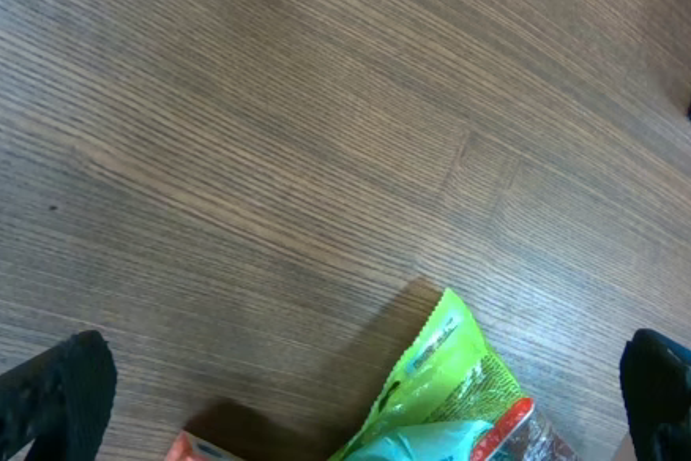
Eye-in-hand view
[request] In which direction and by how much should the end effector translate sideways to align with the green packet in m? Answer in JSON. Positive means left.
[reply] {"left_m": -0.042}
[request] How far past the fingertips, in the pointing direction, is the green packet in m? Answer in JSON.
[reply] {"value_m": 0.117}
